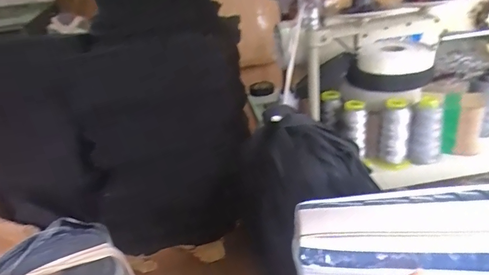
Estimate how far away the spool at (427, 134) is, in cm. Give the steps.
Endpoints: (429, 94), (423, 164)
Actual span ≈ 12.3 cm
Span in pixels = √((429 − 423)² + (164 − 94)²) = 70 px
Focal length ≈ 380 px
Distance = focal length × actual span / span in pixels = 380 × 12.3 / 70 = 66.8 cm
